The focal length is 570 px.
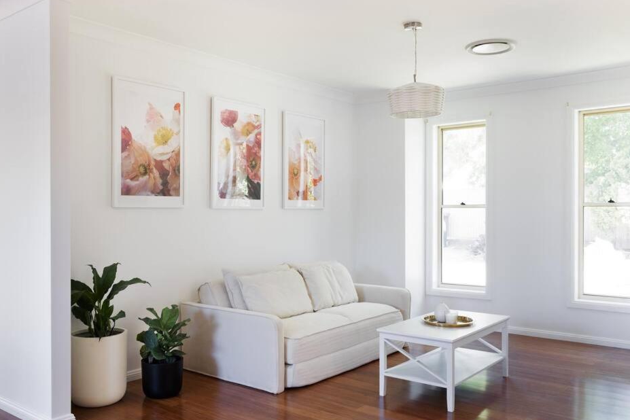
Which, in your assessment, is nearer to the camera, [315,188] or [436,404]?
[436,404]

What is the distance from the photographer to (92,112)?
4.04m

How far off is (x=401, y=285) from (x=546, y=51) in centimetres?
276

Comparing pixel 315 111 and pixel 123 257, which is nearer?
pixel 123 257

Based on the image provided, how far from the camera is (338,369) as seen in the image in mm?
4375

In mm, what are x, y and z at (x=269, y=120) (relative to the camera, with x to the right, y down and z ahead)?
(-428, -840, 5402)

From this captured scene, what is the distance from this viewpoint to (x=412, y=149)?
20.8 feet

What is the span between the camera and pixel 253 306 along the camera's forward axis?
173 inches

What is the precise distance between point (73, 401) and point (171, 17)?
260 centimetres

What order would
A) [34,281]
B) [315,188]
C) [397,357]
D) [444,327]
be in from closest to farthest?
[34,281]
[444,327]
[397,357]
[315,188]

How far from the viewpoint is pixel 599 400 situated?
376cm

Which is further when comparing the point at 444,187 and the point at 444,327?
the point at 444,187

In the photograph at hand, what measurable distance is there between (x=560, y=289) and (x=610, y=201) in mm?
962

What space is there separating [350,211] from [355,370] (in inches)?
92.3

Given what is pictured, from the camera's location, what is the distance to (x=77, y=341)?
3600mm

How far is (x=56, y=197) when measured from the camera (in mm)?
3280

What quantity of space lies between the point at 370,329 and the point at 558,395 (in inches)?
59.4

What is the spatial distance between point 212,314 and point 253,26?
6.93 feet

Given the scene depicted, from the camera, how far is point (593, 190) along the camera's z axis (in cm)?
552

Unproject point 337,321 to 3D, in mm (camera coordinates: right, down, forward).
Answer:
(177, 883, 4518)

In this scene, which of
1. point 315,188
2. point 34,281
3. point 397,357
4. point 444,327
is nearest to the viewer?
point 34,281

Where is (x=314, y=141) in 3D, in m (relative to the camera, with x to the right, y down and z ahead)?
(-0.01, -0.72, 5.96)

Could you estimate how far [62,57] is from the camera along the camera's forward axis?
332cm
